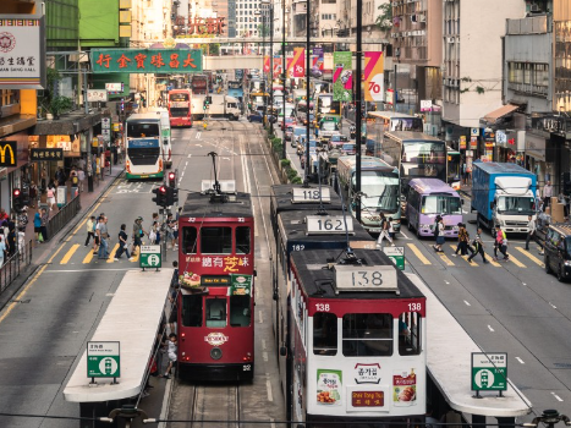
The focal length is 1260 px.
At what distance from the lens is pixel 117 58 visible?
72.7 meters

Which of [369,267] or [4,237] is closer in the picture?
[369,267]

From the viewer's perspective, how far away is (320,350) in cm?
2128

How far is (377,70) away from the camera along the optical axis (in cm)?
5447

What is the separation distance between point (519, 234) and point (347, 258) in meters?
37.7

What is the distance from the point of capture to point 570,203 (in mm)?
66655

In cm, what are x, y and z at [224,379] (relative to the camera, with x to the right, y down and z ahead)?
(-150, 407, 3100)

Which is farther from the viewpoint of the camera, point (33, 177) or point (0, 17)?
point (33, 177)

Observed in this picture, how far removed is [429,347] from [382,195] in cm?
3607

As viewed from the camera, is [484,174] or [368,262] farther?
[484,174]

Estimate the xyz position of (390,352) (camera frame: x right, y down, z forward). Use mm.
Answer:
(1749, 2309, 21011)

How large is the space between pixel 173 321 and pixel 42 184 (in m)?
47.6

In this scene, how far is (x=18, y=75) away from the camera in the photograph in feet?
163

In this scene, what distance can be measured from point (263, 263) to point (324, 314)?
30476mm

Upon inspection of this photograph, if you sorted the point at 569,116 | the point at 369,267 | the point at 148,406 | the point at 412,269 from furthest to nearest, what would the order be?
the point at 569,116
the point at 412,269
the point at 148,406
the point at 369,267

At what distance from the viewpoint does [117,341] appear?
23256mm

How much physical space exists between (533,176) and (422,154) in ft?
42.4

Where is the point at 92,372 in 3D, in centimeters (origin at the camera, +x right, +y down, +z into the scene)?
(-353, 289, 2298)

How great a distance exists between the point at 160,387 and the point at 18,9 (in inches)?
1609

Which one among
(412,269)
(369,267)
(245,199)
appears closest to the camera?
(369,267)

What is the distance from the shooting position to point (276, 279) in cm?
3325

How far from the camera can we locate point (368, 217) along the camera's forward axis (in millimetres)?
59373

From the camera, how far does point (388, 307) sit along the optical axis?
2099 cm
